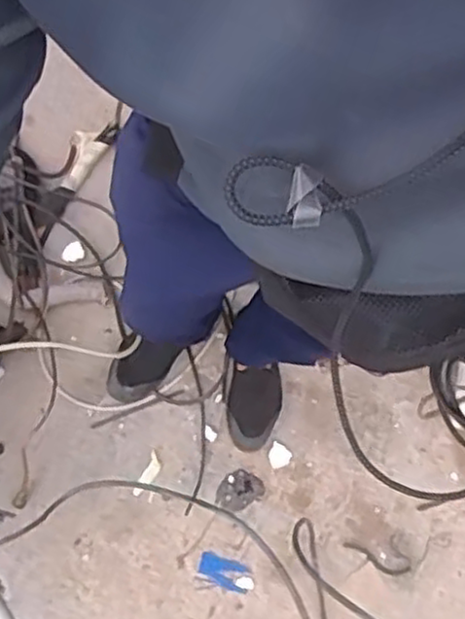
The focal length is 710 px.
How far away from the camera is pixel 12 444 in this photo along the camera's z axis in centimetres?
137.7

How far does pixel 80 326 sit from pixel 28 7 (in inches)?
47.43

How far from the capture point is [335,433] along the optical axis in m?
1.43

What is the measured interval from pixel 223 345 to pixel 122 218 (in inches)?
26.74

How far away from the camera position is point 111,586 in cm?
134.7

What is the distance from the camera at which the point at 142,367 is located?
1.41 metres

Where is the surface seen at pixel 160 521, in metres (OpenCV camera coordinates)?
(-0.138, 0.400, 1.374)

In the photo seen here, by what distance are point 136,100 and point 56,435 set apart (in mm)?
1152

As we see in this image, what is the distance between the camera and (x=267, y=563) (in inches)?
54.17

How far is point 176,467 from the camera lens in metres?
1.39

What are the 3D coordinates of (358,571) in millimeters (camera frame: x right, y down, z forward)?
(234, 491, 1381)

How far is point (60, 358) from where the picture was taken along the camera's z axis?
4.381 feet

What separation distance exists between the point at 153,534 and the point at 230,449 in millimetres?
216

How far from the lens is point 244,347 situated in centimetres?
135.6

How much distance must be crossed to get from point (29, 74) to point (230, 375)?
1.14 m

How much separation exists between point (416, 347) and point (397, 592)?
1.02 metres

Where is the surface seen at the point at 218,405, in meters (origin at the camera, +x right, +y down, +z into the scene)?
(-0.030, 0.189, 1.427)

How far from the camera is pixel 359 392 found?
56.95 inches
